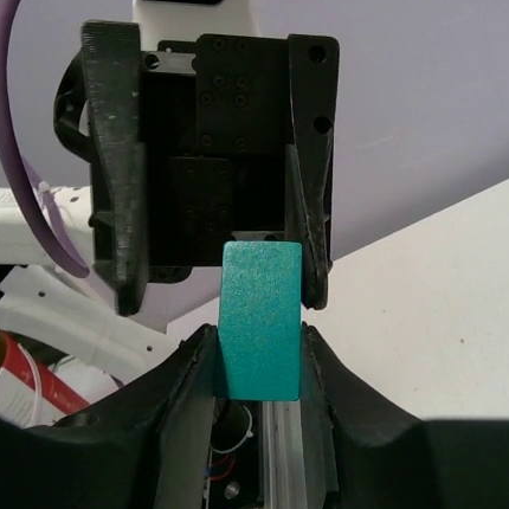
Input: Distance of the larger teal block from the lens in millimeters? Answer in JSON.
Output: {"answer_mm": 145}
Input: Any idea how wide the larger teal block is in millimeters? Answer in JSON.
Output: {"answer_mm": 25}
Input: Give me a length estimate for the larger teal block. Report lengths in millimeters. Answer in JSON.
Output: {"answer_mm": 49}
